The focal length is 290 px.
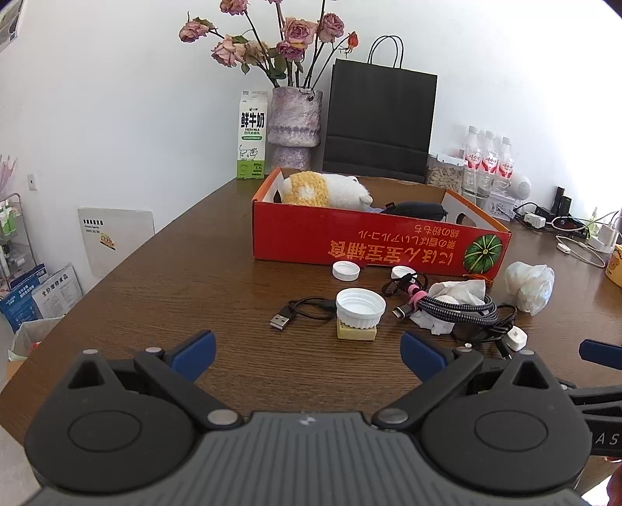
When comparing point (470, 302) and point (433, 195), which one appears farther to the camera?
point (433, 195)

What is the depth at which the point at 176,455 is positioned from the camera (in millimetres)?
43

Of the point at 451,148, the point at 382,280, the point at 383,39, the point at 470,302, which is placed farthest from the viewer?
the point at 451,148

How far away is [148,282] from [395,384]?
25.8cm

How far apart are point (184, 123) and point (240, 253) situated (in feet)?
2.13

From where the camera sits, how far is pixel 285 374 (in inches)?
7.72

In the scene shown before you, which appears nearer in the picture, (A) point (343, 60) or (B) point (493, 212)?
(A) point (343, 60)

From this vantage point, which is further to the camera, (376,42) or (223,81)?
(223,81)

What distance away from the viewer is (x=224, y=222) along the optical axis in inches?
17.58

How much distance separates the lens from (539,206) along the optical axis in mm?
723

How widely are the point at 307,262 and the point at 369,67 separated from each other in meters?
0.54

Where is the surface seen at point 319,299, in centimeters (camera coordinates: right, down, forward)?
(1.1, 3.8, 27.7)

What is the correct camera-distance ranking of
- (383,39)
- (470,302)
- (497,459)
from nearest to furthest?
1. (497,459)
2. (470,302)
3. (383,39)

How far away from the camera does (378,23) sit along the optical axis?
581 millimetres

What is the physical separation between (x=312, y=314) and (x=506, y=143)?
2.637 feet

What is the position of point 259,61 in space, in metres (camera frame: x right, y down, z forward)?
(-0.122, -0.490, 0.587)

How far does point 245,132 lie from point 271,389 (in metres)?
0.65

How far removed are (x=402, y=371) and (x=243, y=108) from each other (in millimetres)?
679

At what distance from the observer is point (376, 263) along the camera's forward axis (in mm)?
336

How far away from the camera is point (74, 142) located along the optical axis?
31.31 inches

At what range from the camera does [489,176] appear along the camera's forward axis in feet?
1.98

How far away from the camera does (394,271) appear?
0.32m

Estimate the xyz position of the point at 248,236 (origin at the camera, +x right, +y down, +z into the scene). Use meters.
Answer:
(-0.084, -0.033, 0.402)
